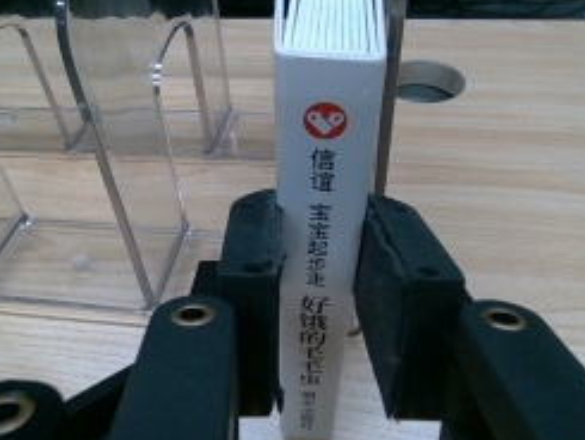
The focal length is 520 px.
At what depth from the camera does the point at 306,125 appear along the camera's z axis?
8.0 centimetres

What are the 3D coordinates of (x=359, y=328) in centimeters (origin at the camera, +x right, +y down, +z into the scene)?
(2.4, 4.0, 19.0)

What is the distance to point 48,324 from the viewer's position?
0.663 ft

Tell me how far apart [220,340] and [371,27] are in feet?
0.16

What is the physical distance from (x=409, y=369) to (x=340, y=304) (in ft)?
0.09

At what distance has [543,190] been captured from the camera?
24.3 centimetres

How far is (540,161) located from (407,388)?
0.21 m

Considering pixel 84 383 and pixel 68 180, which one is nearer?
pixel 84 383

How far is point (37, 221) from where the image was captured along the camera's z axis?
0.793ft

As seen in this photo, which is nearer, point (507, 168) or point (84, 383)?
point (84, 383)

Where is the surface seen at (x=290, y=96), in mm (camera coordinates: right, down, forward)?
(0, -18, 77)

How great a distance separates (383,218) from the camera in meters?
0.09

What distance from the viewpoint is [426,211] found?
0.775ft

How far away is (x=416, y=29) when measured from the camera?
1.193ft

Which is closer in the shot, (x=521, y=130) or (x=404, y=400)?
(x=404, y=400)

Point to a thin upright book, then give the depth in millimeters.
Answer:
(325, 209), 89 millimeters

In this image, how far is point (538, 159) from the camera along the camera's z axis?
10.17 inches

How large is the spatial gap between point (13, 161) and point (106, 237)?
93 mm
